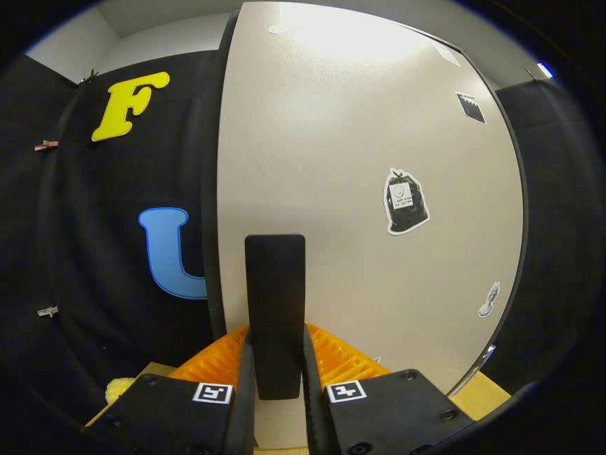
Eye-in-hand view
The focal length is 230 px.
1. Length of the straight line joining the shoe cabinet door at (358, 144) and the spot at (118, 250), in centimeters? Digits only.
69.3
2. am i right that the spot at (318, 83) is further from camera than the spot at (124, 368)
No.
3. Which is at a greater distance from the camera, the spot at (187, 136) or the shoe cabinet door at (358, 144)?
spot at (187, 136)
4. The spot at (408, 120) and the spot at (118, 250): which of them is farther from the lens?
spot at (118, 250)
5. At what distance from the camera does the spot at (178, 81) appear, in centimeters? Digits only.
52.5
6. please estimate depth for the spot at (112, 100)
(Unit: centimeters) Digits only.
46.9
